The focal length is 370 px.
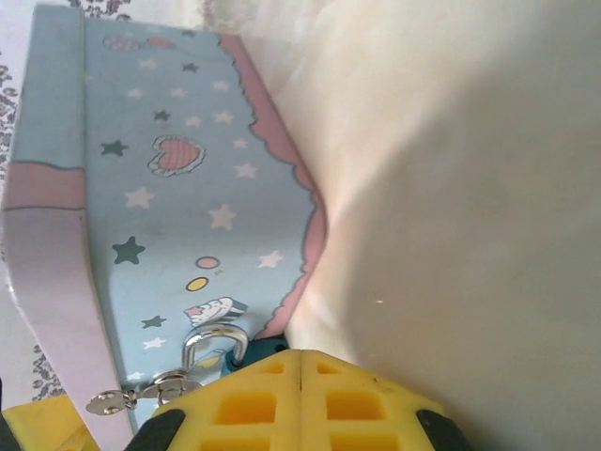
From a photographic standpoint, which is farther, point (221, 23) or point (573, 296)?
point (221, 23)

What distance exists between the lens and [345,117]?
0.09m

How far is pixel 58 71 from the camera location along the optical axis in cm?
10.9

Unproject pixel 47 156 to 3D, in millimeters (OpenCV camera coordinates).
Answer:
(-60, -17, 87)

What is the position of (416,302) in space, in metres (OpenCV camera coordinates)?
(0.023, 0.014, 0.073)

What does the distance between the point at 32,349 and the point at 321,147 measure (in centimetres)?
77.0

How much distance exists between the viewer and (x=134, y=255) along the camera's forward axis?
84mm

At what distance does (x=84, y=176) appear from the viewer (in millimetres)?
87

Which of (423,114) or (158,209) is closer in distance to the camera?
(423,114)

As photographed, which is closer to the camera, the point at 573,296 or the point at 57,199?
the point at 573,296

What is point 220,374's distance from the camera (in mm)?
145

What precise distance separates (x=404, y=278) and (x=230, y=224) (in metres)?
0.04

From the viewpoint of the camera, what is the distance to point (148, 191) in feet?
0.30

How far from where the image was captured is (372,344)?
0.09 meters

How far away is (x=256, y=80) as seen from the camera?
138 mm

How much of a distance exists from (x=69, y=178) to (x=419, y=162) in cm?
7.7

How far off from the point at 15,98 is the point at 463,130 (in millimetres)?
569

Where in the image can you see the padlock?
(260,350)
